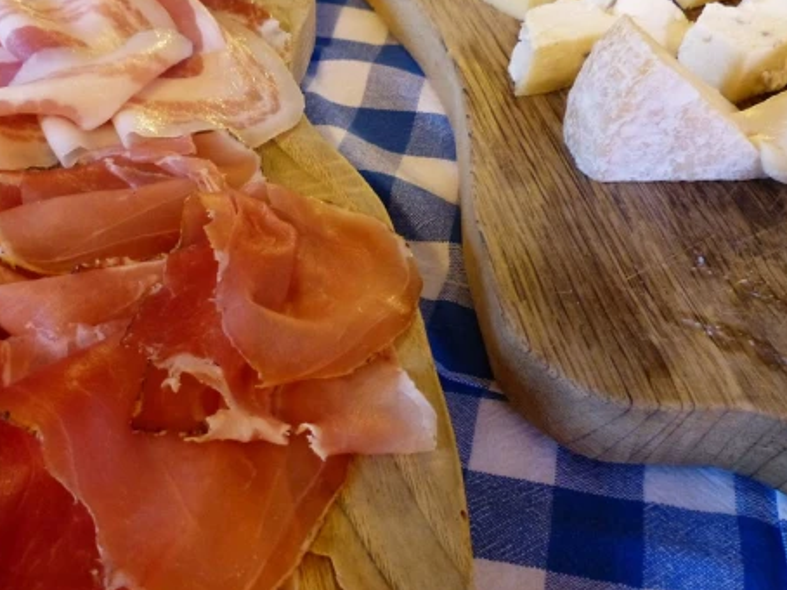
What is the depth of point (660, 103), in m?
0.29
